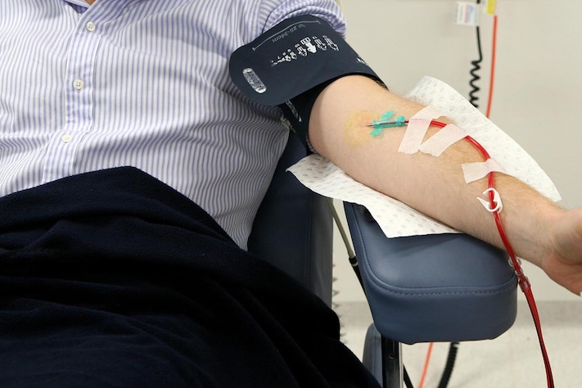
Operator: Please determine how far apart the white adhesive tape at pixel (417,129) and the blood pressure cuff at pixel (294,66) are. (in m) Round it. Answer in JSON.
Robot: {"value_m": 0.2}
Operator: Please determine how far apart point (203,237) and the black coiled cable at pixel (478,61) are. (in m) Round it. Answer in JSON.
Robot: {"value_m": 0.8}
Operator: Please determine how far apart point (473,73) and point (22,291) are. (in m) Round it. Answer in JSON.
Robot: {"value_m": 1.0}
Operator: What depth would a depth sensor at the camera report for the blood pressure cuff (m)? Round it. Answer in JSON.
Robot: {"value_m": 1.4}
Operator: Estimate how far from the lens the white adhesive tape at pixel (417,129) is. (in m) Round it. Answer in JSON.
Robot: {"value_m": 1.3}
